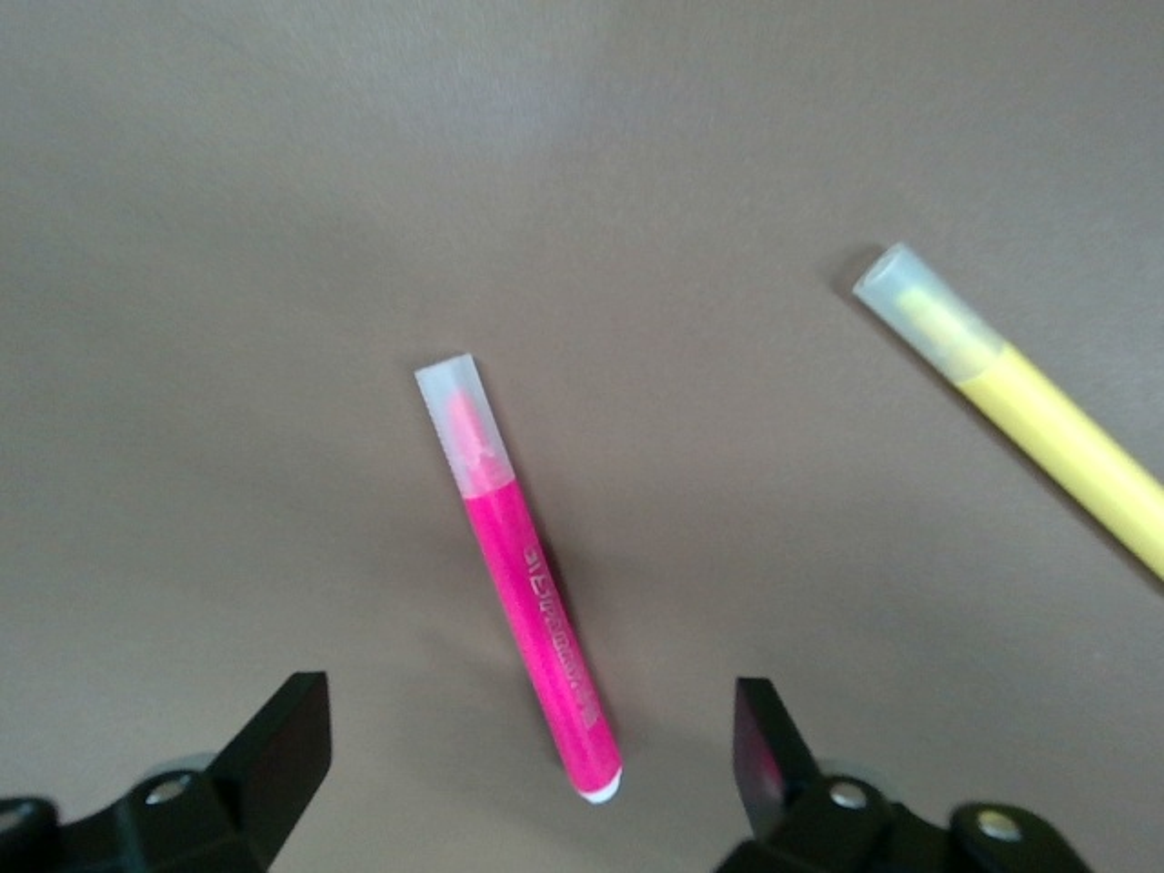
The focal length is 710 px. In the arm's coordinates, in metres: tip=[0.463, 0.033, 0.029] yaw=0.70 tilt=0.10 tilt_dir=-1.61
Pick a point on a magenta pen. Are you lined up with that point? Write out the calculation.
Magenta pen: pixel (522, 601)
Going straight down, the gripper lands at: (551, 645)
Error right in the image ≈ -0.007 m
Error up in the image ≈ 0.014 m
Image right, in the arm's axes = (cos(yaw), sin(yaw)) = (cos(0.70), sin(0.70)) = (0.765, 0.644)
Image up, in the arm's axes = (-sin(yaw), cos(yaw)) = (-0.644, 0.765)
Move = error right × image right + error up × image up = -0.007 × (0.765, 0.644) + 0.014 × (-0.644, 0.765) = (-0.014, 0.006) m
Goal = tip + move = (0.463, 0.033) + (-0.014, 0.006) = (0.449, 0.039) m
Distance to move = √((-0.014)² + 0.006²) = 0.015 m
Lined up (within 0.02 m)? 0.015 < 0.02, so yes
